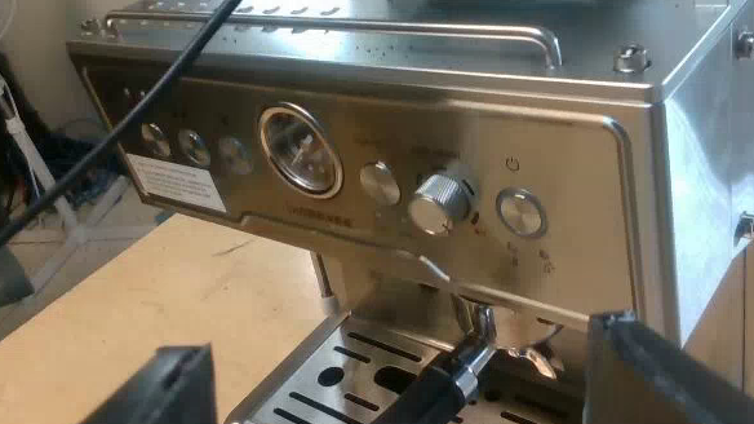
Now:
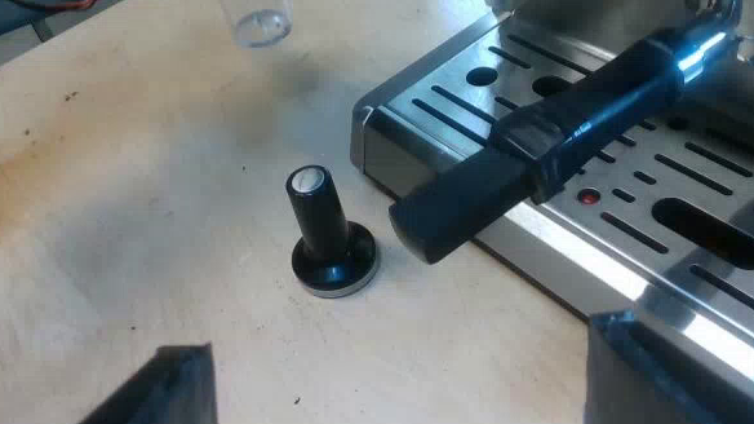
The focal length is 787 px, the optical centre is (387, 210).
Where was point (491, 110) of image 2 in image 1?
[342, 408]
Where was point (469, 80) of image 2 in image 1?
[321, 382]
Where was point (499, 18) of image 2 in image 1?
[338, 320]
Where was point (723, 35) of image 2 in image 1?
[486, 351]
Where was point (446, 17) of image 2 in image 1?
[300, 312]
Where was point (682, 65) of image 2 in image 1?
[459, 382]
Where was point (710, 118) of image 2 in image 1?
[517, 386]
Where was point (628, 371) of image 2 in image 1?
on the gripper
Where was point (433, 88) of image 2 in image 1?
[290, 395]
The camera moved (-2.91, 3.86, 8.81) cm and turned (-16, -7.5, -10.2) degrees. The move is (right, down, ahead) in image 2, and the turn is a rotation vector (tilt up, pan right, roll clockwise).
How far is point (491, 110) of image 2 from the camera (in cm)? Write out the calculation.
Match in image 1: (342, 408)
Lens distortion: small
Without the rotation = (342, 408) rotated by (16, 7.5, 10.2) degrees = (431, 183)
Disparity in y = 183 - 110 = 73 px
Pixels from centre = 183 - 210 = -27 px
Depth = (focal length * move down - pixels from centre * move ahead) / disparity = (787 * 3.86 - (-27) * 8.81) / 73 = (3037.82 - (-237.87)) / 73 = 3275.69 / 73 = 44.9 cm
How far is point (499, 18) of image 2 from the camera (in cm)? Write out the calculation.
Match in image 1: (338, 320)
Lens distortion: small
Without the rotation = (338, 320) rotated by (16, 7.5, 10.2) degrees = (442, 98)
Disparity in y = 98 - 18 = 80 px
Pixels from centre = 98 - 210 = -112 px
Depth = (focal length * move down - pixels from centre * move ahead) / disparity = (787 * 3.86 - (-112) * 8.81) / 80 = (3037.82 - (-986.72)) / 80 = 4024.54 / 80 = 50.3 cm
